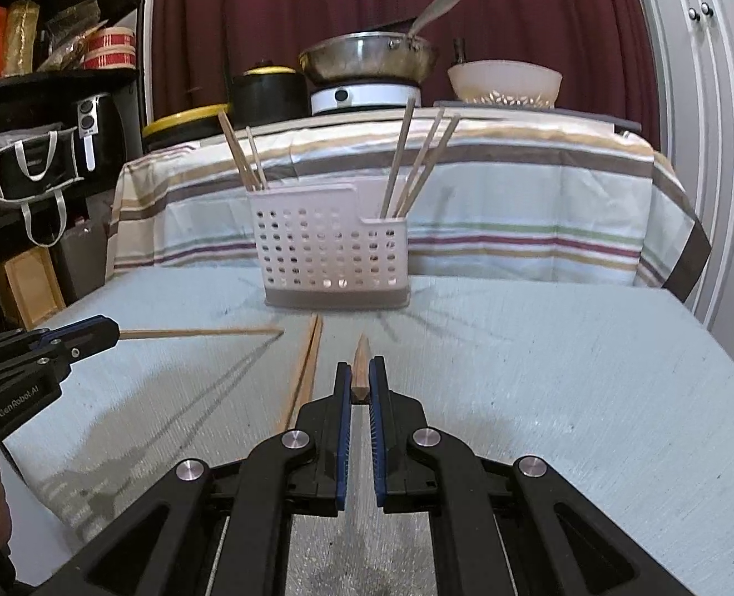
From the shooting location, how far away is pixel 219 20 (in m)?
0.90

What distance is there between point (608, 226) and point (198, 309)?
24.81 inches

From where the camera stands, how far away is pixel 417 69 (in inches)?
23.70

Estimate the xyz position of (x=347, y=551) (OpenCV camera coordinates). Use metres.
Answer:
(-0.010, 0.139, 0.149)

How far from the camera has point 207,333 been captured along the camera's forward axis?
36.6 centimetres

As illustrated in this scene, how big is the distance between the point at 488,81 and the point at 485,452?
1.905 ft

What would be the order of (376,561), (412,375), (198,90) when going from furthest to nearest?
(198,90)
(412,375)
(376,561)

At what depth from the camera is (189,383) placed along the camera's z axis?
28.5 cm

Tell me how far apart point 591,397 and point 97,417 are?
441 millimetres

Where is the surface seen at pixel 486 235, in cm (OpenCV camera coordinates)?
(19.5, -10.1, 52.6)

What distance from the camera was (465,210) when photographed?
518 mm

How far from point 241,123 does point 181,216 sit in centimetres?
28.6

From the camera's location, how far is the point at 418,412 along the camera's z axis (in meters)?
0.09

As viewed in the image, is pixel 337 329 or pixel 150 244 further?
pixel 150 244

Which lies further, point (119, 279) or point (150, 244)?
point (150, 244)

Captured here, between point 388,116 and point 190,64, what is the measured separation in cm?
100.5

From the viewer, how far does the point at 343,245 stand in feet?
1.24

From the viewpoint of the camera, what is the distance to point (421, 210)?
538 mm

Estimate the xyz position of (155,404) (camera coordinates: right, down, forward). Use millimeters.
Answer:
(-192, 99, 258)

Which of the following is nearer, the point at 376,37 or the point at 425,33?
the point at 376,37

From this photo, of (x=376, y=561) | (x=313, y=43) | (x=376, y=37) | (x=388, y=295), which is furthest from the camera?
(x=313, y=43)

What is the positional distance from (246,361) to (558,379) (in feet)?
0.96

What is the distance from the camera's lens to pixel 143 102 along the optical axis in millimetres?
902
